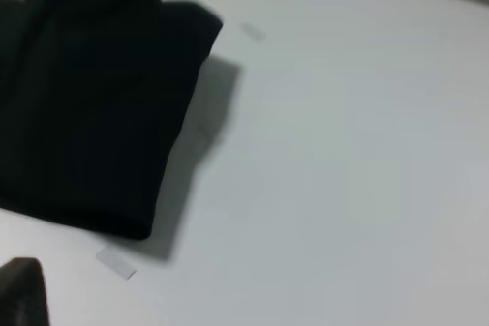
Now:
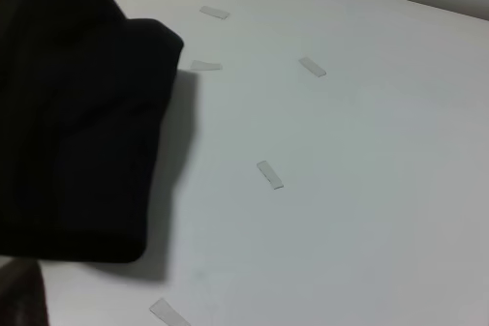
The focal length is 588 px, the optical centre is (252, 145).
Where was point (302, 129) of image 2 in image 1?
[240, 91]
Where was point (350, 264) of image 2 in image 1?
[282, 217]
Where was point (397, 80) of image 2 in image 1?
[331, 45]
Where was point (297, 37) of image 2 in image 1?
[237, 2]
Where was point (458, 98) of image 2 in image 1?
[387, 62]
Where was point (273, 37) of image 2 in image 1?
[213, 2]
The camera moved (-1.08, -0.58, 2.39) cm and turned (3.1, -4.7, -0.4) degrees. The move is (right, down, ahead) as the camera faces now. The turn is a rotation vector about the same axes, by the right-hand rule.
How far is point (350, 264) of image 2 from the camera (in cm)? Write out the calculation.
Same point in image 1: (282, 217)
Lens distortion: small
Corrected for the turn = (282, 217) rotated by (-3.1, 4.7, 0.4) degrees = (331, 251)
Parallax in x = 331 - 350 = -19 px
Pixels from centre = 331 - 252 = 79 px
Depth = (focal length × move right - pixels from centre × move ahead) / parallax = (588 × (-1.08) - 79 × 2.39) / (-19) = (-635.04 - 188.81) / (-19) = -823.85 / (-19) = 43.4 cm
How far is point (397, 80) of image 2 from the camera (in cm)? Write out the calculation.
Same point in image 1: (331, 45)
Lens distortion: small
Corrected for the turn = (331, 45) rotated by (-3.1, 4.7, 0.4) degrees = (381, 77)
Parallax in x = 381 - 397 = -16 px
Pixels from centre = 381 - 252 = 129 px
Depth = (focal length × move right - pixels from centre × move ahead) / parallax = (588 × (-1.08) - 129 × 2.39) / (-16) = (-635.04 - 308.31) / (-16) = -943.35 / (-16) = 59.0 cm
